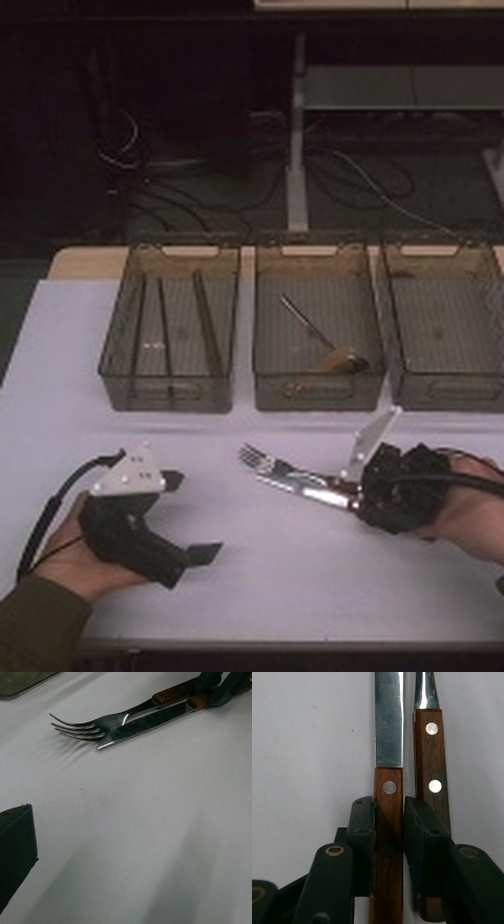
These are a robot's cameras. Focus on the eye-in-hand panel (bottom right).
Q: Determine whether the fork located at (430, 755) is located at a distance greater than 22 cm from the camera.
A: No
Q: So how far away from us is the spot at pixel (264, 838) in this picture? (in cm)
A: Close to 10.3 cm.
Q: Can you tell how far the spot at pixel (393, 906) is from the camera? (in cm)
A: It's roughly 8.6 cm from the lens.
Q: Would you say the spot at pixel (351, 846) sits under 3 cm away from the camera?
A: No
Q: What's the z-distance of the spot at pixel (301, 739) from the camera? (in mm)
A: It's about 107 mm away.
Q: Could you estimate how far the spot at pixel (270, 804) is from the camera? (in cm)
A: Depth: 10.4 cm.
